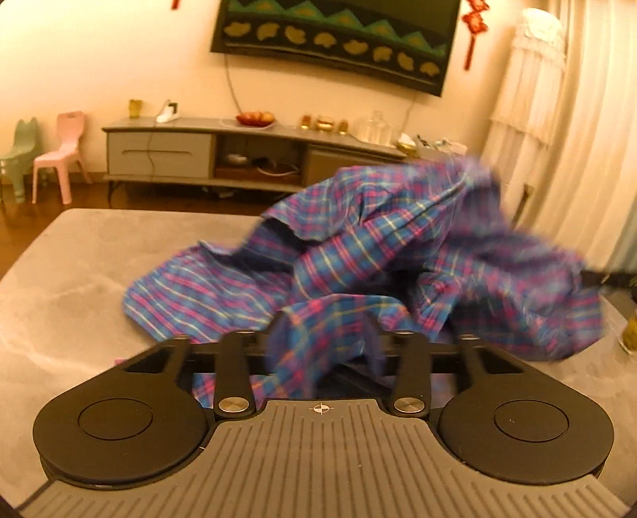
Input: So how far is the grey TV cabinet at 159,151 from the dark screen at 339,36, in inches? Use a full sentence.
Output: The real-world distance between the grey TV cabinet at 159,151 and the dark screen at 339,36 is approximately 46.3in.
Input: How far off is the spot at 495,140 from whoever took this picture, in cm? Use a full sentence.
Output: The camera sees the spot at 495,140 at a depth of 178.6cm.
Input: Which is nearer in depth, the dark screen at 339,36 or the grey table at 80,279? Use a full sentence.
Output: The nearer to the camera, of the dark screen at 339,36 and the grey table at 80,279, is the grey table.
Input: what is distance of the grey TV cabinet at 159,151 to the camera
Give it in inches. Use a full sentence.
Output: Relative to the camera, the grey TV cabinet at 159,151 sits at a depth of 52.1in.
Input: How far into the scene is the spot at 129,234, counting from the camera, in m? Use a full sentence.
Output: The spot at 129,234 is at a depth of 0.401m.
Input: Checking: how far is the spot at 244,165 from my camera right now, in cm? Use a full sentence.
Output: The range from the camera to the spot at 244,165 is 158.0cm.
